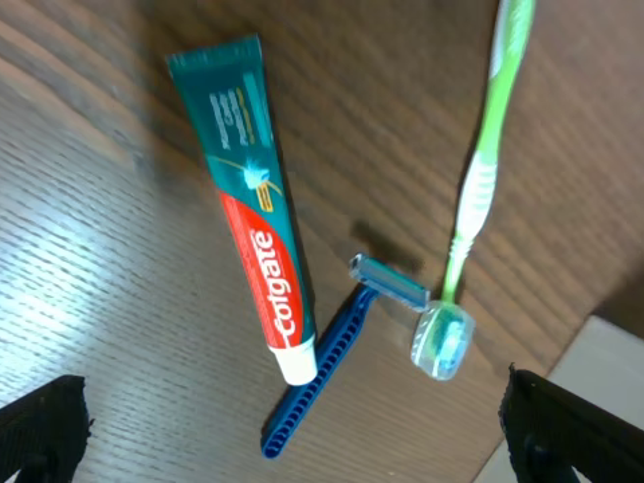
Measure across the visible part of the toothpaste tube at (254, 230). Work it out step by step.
True span ≈ 14.4 cm
Opposite edges: (212, 47), (290, 384)
Apparent span = √((290 - 212)² + (384 - 47)²) = 346 px
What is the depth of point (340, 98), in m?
0.181
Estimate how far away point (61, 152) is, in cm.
16.3
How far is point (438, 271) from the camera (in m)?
0.219
